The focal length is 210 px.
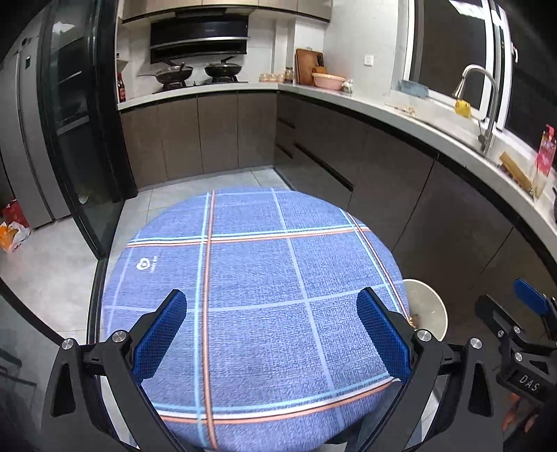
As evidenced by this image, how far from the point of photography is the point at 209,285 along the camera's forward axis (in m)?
0.325

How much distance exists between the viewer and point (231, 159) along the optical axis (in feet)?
5.569

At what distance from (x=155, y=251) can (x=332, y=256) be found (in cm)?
33.8

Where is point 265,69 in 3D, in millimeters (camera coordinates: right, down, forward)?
(-77, -1617, 1653)

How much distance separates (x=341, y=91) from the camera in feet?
4.537

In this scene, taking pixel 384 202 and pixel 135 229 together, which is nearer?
pixel 384 202

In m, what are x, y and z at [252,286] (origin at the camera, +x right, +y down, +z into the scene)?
(-0.032, 0.084, 0.332)

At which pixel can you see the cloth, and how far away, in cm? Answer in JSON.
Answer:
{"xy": [257, 296], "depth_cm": 31.8}

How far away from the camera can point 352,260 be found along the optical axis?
0.381 meters

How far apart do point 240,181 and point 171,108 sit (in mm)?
823

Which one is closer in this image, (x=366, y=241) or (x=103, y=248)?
(x=366, y=241)

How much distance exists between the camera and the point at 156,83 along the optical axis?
137.0 centimetres

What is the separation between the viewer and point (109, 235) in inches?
43.46

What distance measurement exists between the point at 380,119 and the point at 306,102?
61.0 cm

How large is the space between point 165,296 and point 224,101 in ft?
4.981

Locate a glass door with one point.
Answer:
[80, 138]

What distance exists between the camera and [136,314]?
26.6 cm

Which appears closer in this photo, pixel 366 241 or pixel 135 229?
pixel 366 241

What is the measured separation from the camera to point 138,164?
1407 mm
